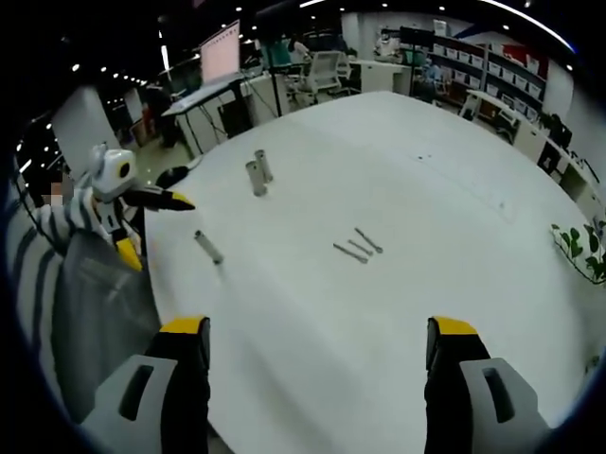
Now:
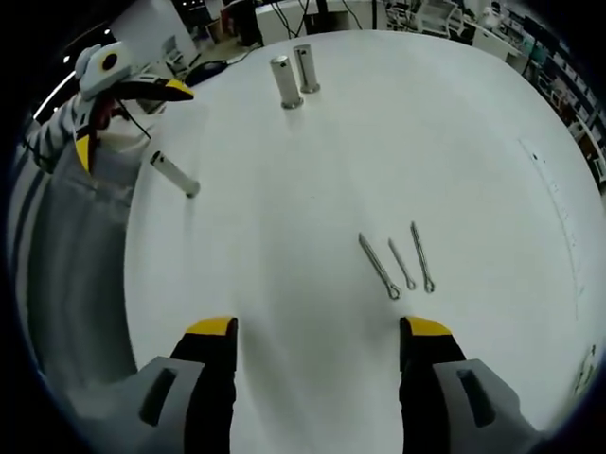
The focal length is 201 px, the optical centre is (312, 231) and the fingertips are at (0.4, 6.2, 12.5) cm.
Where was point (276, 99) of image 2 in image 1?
[249, 191]
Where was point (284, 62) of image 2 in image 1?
[255, 165]
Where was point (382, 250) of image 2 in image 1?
[347, 245]
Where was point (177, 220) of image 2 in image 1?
[214, 280]
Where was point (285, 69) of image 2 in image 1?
[256, 170]
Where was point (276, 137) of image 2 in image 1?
[261, 214]
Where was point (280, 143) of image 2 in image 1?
[266, 217]
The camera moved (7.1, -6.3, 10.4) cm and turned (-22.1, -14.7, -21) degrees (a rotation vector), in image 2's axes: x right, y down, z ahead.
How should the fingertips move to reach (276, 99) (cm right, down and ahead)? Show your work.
Same point in image 1: (249, 191)
Lens distortion: significant, but it mostly cancels in the depth
Without the rotation = (249, 191) rotated by (22.1, 14.7, 21) degrees = (332, 89)
Disparity in x = 332 - 276 = 56 px
Pixels from centre = 332 - 312 = 20 px
Depth = (focal length × move right - pixels from centre × move ahead) / disparity = (201 × 7.1 - 20 × 10.4) / 56 = (1427.1 - 208) / 56 = 1219.1 / 56 = 21.8 cm
Right of the camera ≈ -4.6 cm
Down from the camera ≈ -17.2 cm
Offset = (right, down, depth) - fingertips = (-4.6, -17.2, 21.8) - (0.4, 6.2, 12.5) = (-5.0, -23.4, 9.3) cm
Between the fingers? no
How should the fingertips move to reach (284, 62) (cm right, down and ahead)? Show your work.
Same point in image 1: (255, 165)
Lens distortion: too large to triangulate
Depth ≈ 14.4 cm
Right of the camera ≈ -2.7 cm
Down from the camera ≈ -16.6 cm
Offset = (right, down, depth) - fingertips = (-2.7, -16.6, 14.4) - (0.4, 6.2, 12.5) = (-3.1, -22.8, 1.9) cm
Between the fingers? no
